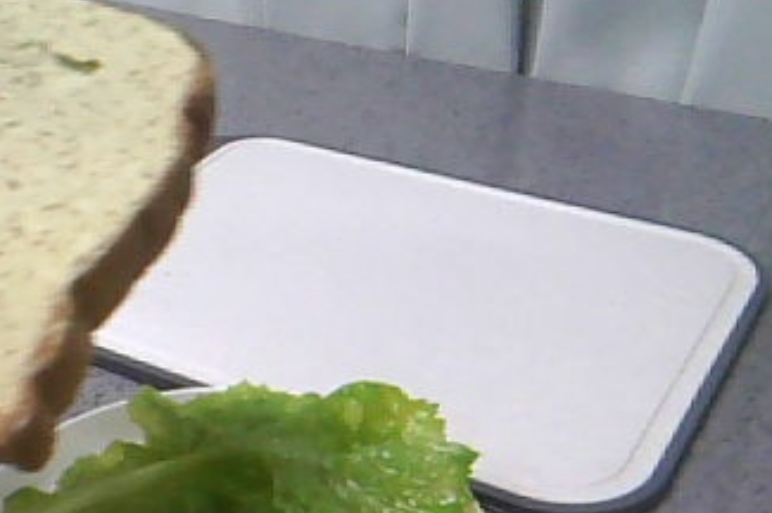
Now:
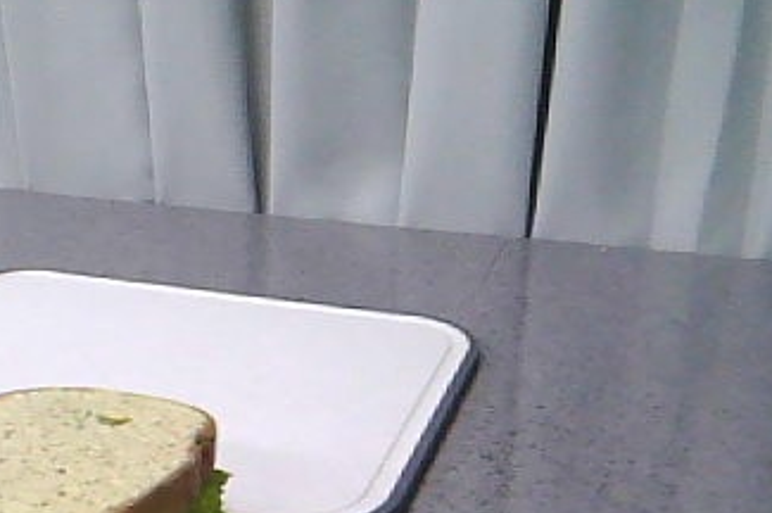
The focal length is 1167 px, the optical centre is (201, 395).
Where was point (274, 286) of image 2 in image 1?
[532, 175]
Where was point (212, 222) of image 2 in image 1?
[467, 83]
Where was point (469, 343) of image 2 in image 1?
[757, 275]
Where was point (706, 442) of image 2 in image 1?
out of view
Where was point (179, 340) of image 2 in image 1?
[425, 242]
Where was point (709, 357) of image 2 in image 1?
out of view
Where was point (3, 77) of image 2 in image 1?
out of view
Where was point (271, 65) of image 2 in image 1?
out of view
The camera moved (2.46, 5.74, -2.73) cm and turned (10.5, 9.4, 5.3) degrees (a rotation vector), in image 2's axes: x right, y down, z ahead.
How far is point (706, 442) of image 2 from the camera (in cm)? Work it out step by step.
Match in image 1: out of view, so can't triangulate
Depth by eye ~ 53.0 cm
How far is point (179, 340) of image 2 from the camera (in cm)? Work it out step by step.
Match in image 1: (425, 242)
Lens distortion: small
With the camera's turn undone = (425, 242) rotated by (-10.5, -9.4, -5.3) degrees = (225, 447)
Shift in y = 447 - 340 = 107 px
Pixels from centre = 447 - 395 = 52 px
Depth = (focal length * move down - pixels from centre * move ahead) / shift = (1167 * 5.74 - 52 * (-2.73)) / 107 = (6698.58 - (-141.96)) / 107 = 6840.54 / 107 = 63.9 cm
